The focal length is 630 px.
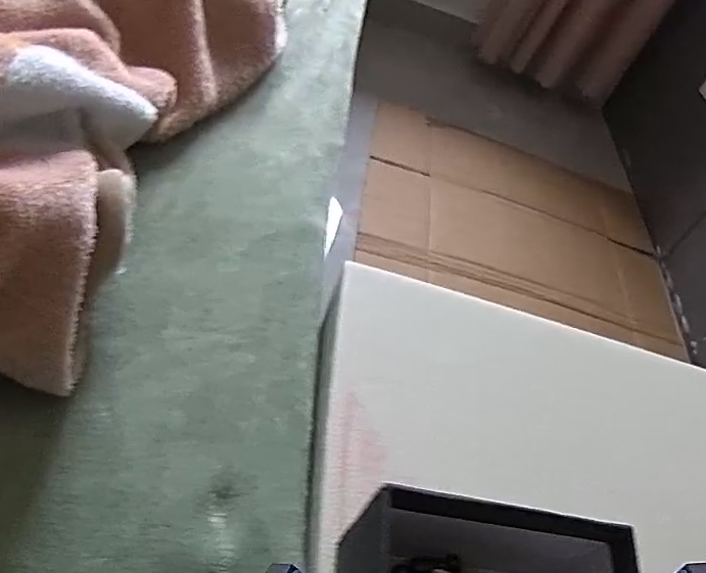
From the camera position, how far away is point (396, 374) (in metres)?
0.306

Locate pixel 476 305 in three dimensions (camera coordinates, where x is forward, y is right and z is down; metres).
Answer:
(0.356, 0.071, 0.011)

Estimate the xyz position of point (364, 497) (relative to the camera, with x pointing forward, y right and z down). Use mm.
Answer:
(254, 3, 88)

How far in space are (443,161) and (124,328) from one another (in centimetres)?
110.6

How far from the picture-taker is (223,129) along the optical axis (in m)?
0.399

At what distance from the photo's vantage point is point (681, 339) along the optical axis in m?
1.151

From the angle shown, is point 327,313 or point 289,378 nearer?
point 289,378

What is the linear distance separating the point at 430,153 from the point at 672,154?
599 mm

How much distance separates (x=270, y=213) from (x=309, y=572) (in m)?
0.200

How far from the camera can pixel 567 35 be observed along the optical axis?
1514mm

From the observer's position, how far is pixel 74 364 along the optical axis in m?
0.250

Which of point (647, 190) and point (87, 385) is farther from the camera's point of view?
point (647, 190)

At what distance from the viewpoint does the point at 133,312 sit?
0.285 m

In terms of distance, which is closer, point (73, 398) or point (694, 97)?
point (73, 398)

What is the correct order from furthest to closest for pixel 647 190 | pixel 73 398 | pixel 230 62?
1. pixel 647 190
2. pixel 230 62
3. pixel 73 398

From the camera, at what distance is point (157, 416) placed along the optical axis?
25.4 centimetres

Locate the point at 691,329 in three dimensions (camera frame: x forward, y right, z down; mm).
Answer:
(1136, 676, 69)

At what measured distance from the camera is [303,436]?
271 millimetres

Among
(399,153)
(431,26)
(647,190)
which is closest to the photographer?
(399,153)

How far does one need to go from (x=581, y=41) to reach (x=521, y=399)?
4.910ft

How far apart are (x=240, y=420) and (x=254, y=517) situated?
44mm

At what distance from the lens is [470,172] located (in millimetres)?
1312

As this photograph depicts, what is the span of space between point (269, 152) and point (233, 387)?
0.179 meters
